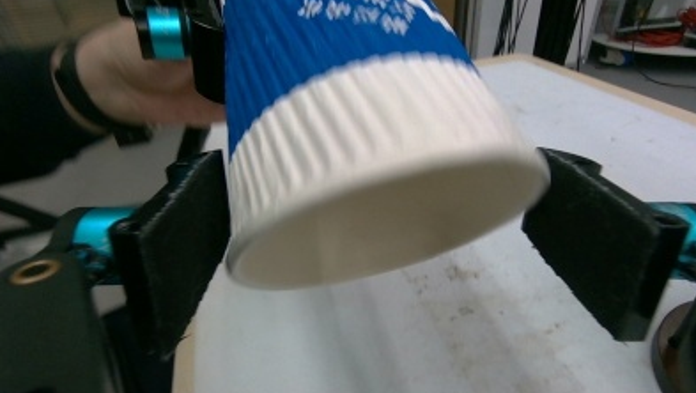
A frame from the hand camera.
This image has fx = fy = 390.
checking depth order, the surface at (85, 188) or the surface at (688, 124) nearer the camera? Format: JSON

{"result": "surface at (688, 124)"}

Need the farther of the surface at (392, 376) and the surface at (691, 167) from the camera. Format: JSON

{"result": "surface at (691, 167)"}

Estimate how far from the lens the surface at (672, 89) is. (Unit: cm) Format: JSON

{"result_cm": 225.4}

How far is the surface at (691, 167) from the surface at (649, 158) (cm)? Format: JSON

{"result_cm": 3.1}

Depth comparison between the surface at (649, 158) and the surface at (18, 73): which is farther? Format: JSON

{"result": "surface at (649, 158)"}

